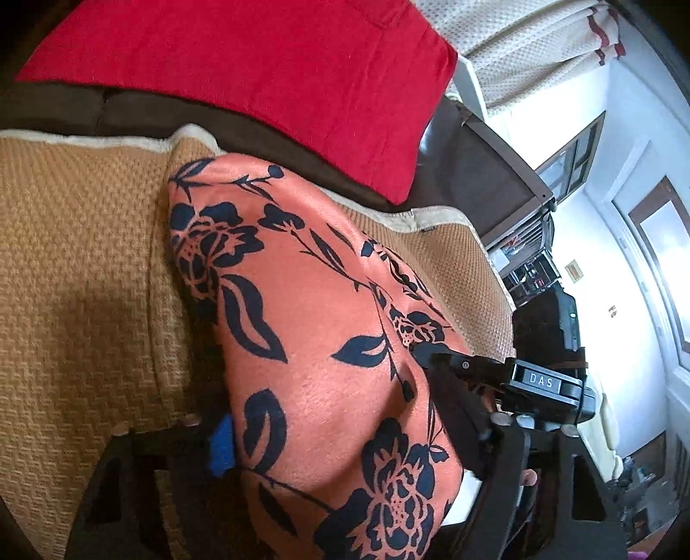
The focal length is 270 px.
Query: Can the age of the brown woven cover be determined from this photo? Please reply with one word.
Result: Unknown
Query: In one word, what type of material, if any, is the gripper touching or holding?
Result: Fabric
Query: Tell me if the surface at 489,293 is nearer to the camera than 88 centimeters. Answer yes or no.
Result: yes
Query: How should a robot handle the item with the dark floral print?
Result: It should grasp a fold of the material gently and lift slowly to avoid snagging or tearing it.
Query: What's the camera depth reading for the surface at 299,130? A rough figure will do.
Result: About 37 centimeters from the camera.
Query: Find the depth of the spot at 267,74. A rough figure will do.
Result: About 28 centimeters from the camera.
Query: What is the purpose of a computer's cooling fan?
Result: A cooling fan moves air through the computer to carry heat away from its components.
